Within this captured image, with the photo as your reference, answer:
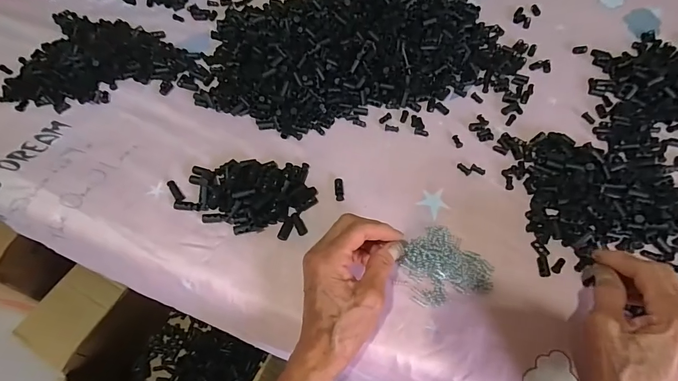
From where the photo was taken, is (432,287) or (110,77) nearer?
(432,287)

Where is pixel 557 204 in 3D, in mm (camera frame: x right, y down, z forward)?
(230, 14, 395)

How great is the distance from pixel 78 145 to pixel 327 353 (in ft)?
1.271

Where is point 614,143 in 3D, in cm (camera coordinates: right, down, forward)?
(33.0, -5.6, 44.9)

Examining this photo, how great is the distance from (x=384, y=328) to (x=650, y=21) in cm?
63.0

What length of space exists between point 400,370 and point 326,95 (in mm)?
320

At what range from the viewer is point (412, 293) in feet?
1.147

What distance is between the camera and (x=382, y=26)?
497mm

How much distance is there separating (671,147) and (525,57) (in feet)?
0.686

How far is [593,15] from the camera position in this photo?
1.928ft

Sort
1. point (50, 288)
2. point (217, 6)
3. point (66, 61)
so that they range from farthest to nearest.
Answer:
point (50, 288) → point (217, 6) → point (66, 61)

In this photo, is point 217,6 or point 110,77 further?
point 217,6

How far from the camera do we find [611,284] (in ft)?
0.996

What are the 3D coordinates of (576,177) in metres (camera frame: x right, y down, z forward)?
(0.255, -0.014, 0.403)

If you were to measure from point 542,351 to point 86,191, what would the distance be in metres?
0.474

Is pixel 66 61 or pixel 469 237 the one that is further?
pixel 66 61

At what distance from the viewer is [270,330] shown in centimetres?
35.1

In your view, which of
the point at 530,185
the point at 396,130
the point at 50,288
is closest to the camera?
the point at 530,185

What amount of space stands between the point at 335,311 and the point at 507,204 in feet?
0.762

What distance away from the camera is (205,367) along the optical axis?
0.786 meters

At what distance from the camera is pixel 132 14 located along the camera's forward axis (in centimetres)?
59.4

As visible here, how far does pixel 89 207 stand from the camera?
395mm

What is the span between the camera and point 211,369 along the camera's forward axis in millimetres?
781
